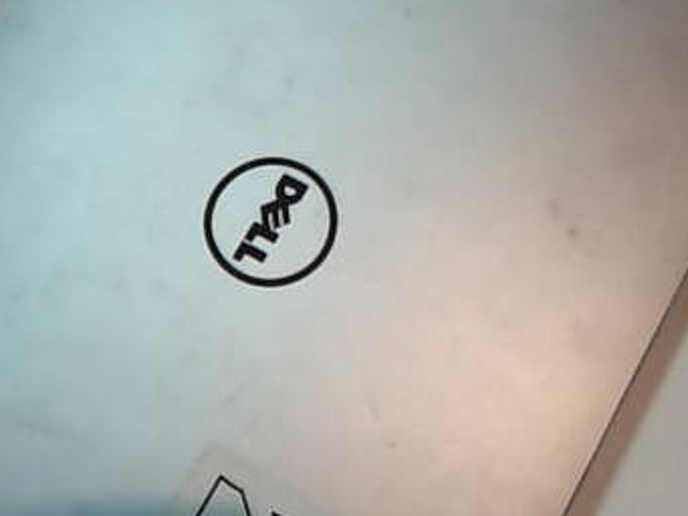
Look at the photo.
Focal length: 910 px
In camera coordinates, the spot at (263, 81) has a depth of 11.1 in.
The closed silver laptop at (275, 166) is at a depth of 10.9 in.
The spot at (313, 396) sits 10.3 in from the camera.
The spot at (438, 375) lies at roughly 10.3 in from the camera.
Looking through the camera, the spot at (73, 456) is about 10.2 in away.
From where the picture was taken, the spot at (178, 1) is about 11.4 in away.
